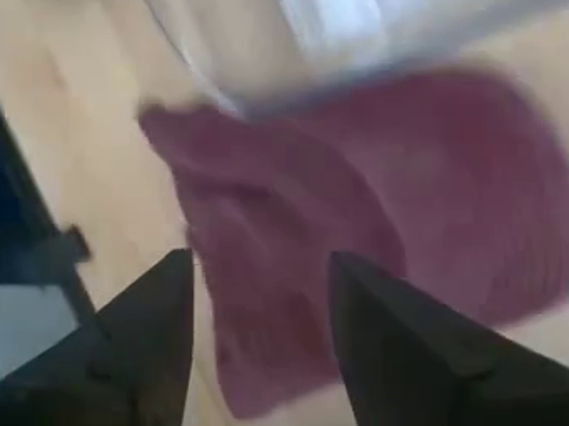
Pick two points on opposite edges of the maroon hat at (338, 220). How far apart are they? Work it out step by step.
Real span ≈ 19.7 cm
Edge pixels: (202, 262), (563, 152)
Apparent span = √((563 − 202)² + (262 − 152)²) = 377 px
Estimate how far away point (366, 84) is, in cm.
27.0
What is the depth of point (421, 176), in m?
0.242
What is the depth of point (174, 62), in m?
0.309
